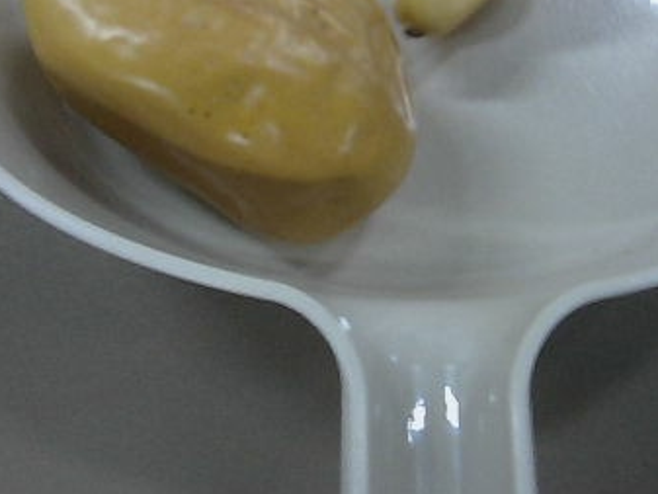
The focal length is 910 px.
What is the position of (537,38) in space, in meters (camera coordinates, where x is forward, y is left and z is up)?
(0.218, -0.051, 0.051)

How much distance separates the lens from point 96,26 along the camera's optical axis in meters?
0.170

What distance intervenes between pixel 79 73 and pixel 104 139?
0.034 metres

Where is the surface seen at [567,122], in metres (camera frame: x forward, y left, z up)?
(0.214, -0.057, 0.030)

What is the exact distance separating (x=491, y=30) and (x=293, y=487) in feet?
0.388

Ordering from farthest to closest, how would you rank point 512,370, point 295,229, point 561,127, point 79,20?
point 561,127
point 295,229
point 79,20
point 512,370

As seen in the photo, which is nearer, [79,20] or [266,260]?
[79,20]

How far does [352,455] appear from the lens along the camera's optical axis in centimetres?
14.4

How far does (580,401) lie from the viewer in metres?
0.211

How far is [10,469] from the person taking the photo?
0.702 ft

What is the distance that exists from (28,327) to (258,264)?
5.9 cm

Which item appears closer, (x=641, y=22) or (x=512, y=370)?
(x=512, y=370)

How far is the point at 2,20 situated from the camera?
202 mm

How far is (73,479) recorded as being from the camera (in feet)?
0.699

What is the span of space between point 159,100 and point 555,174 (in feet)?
0.313

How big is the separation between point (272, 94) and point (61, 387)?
0.093m

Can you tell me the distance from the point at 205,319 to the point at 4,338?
0.047 meters

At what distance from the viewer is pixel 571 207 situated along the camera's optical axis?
210 mm

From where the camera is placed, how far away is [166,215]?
0.671ft

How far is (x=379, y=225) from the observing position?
0.690 ft

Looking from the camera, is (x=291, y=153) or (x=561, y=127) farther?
(x=561, y=127)

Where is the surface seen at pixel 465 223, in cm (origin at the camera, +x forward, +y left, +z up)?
(21.1, -3.2, 0.5)

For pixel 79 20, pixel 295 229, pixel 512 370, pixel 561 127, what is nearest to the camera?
pixel 512 370
